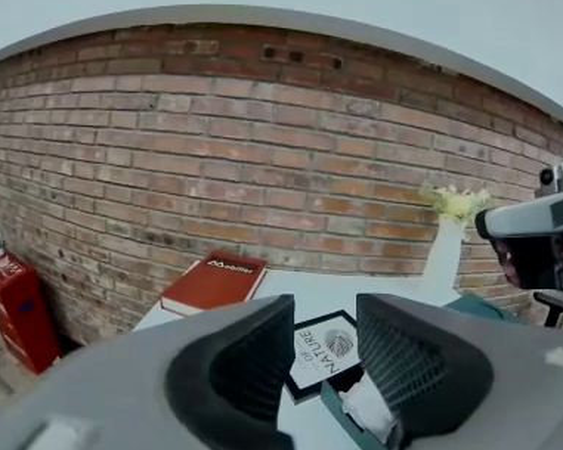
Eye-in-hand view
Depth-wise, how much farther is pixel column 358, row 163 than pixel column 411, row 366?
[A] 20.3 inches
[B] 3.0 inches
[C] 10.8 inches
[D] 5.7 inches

A

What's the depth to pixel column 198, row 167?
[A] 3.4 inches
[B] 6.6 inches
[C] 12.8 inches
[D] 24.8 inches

D

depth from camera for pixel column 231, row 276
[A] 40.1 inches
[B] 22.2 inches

B

